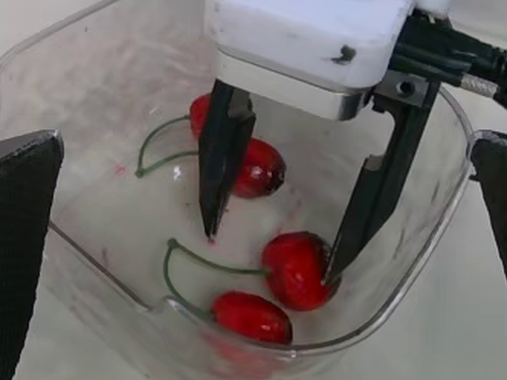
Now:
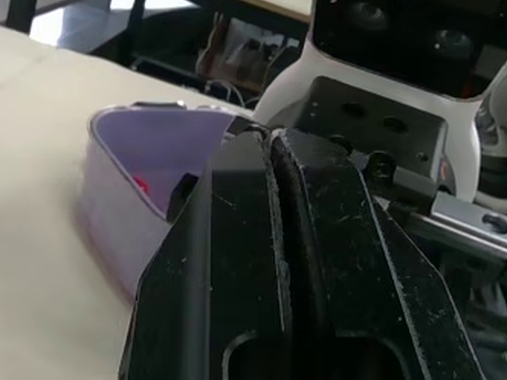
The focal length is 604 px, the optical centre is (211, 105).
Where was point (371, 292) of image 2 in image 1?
on the gripper
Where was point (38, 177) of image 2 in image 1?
out of view
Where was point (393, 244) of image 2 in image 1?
on the gripper
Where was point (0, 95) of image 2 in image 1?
out of view
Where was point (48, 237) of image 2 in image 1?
out of view
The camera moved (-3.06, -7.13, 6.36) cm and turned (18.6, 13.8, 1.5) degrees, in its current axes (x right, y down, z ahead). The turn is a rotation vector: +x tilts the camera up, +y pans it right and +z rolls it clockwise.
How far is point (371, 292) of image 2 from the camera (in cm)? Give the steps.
In image 1: it moves with the camera, so can't triangulate
Depth by eye ~ 6.0 cm
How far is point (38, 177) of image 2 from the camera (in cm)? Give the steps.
In image 1: out of view, so can't triangulate
Depth by eye ~ 44.0 cm
